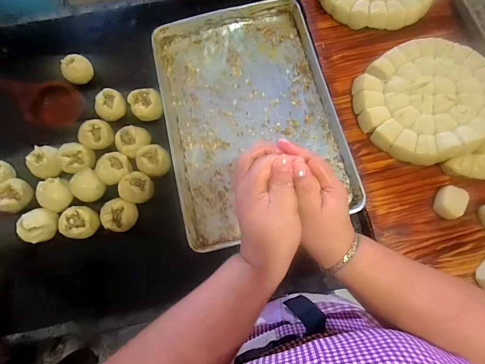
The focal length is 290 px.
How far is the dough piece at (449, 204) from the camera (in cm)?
63.4
